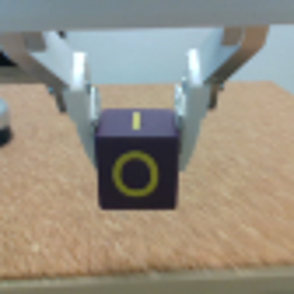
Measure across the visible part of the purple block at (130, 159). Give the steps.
Physical span ~ 3.9 cm
Opposite edges: (96, 159), (176, 159)
Span in pixels = 176 - 96 = 80 px
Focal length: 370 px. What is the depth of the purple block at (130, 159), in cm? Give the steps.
Distance from the camera = focal length * physical span / span in pixels = 370 * 3.9 / 80 = 18.0 cm
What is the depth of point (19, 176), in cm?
32.0
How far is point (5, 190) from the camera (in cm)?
29.9
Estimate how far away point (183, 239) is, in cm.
24.0
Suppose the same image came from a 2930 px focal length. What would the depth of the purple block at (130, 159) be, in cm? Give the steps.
Distance from the camera = focal length * physical span / span in pixels = 2930 * 3.9 / 80 = 142.8 cm
